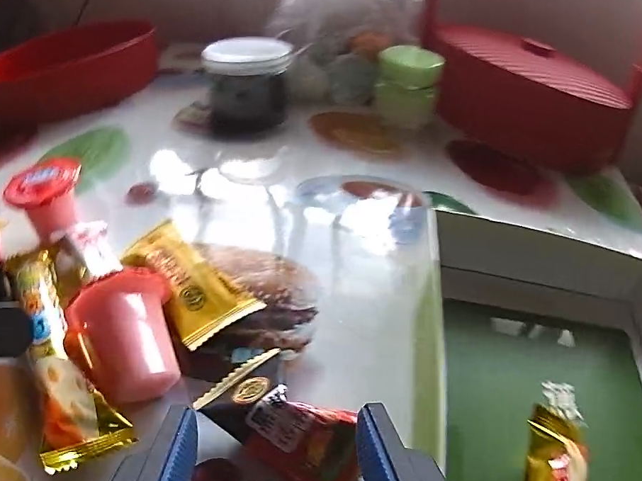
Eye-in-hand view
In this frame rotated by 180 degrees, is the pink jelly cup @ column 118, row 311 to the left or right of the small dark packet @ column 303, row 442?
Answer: Right
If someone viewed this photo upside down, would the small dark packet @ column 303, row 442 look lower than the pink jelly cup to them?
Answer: No
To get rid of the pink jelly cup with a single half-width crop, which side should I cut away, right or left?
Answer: Left
